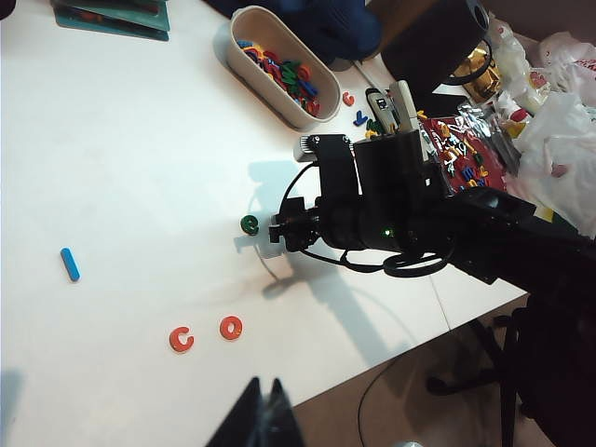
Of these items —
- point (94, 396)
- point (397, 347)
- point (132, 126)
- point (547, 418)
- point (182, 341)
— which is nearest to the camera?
point (94, 396)

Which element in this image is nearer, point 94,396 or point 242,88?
point 94,396

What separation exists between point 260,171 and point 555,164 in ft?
2.462

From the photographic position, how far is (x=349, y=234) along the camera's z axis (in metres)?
0.428

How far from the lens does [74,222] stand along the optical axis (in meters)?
0.411

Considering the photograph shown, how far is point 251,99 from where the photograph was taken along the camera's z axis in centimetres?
60.4

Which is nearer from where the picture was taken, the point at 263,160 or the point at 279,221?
the point at 279,221

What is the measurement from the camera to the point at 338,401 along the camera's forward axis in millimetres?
1456

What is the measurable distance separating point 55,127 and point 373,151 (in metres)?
0.323

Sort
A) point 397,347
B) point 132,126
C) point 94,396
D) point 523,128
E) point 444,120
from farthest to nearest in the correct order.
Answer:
point 523,128 → point 444,120 → point 397,347 → point 132,126 → point 94,396

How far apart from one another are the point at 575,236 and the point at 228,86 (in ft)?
1.494

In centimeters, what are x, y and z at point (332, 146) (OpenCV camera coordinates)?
(2.9, -8.5, 46.1)

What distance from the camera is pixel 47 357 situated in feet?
1.186

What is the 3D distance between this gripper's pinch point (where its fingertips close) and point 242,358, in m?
0.385

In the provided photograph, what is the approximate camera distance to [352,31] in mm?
663

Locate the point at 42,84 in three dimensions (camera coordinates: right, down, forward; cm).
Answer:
(-27.3, -14.6, 44.0)

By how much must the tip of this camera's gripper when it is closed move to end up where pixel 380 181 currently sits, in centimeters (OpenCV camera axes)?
(7.5, -7.6, 27.7)

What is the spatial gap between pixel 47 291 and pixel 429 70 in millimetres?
752

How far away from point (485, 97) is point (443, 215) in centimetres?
81.9

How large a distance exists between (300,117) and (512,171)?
24.87 inches

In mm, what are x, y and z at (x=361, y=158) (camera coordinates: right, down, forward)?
(50, -59, 378)

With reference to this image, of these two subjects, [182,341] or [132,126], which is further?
[132,126]

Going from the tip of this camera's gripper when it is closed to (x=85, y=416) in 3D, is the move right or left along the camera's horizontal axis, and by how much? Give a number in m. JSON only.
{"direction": "left", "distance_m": 0.179}

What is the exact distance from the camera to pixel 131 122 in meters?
0.483

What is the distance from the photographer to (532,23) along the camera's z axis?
130.4 cm

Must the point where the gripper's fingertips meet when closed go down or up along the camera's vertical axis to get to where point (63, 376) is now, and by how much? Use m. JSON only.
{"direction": "down", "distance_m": 0.092}

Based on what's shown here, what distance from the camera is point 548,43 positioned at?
1350 millimetres
